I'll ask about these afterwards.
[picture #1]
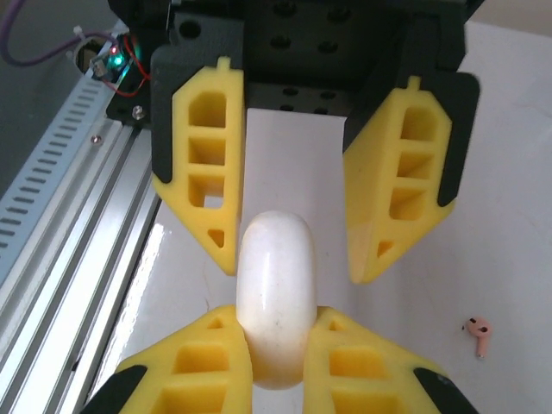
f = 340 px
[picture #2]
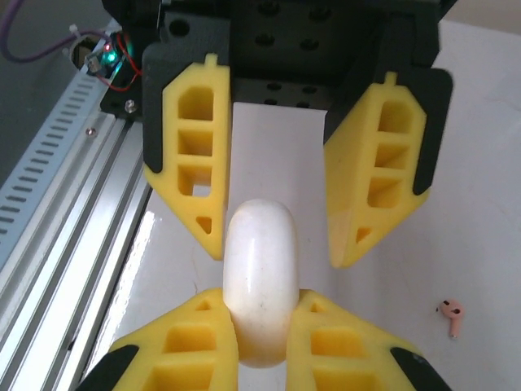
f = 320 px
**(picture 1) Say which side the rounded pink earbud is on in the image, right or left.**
right

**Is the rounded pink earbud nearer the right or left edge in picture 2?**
right

